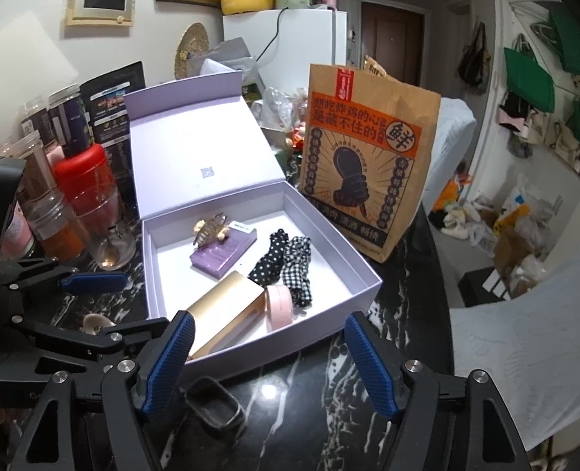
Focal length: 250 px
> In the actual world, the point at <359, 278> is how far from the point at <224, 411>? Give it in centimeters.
19.7 cm
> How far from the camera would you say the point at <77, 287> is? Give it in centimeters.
13.8 cm
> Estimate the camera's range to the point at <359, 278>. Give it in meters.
0.271 m
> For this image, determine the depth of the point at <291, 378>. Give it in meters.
0.216 m
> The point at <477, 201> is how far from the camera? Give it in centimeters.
159.3 cm
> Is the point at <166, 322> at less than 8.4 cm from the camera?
No
